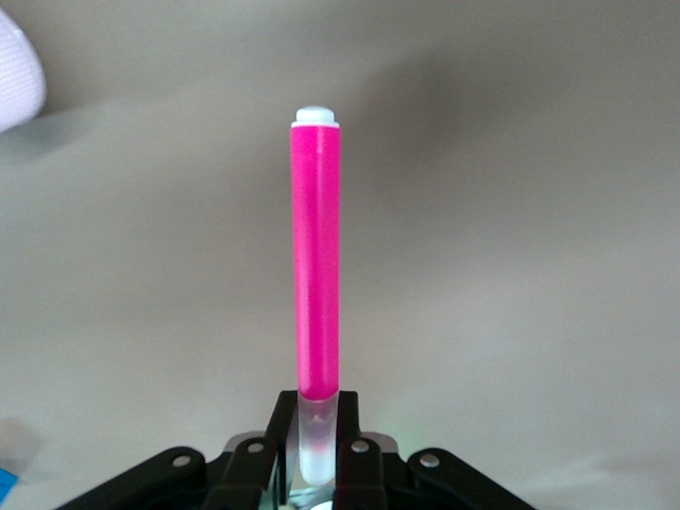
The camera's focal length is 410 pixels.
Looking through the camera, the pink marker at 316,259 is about 136 millimetres away.
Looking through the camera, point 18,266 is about 347 millimetres away.
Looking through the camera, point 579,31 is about 221 millimetres away.
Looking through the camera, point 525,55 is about 229 millimetres away.
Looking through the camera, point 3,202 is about 308 millimetres away.
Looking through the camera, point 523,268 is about 321 millimetres away.
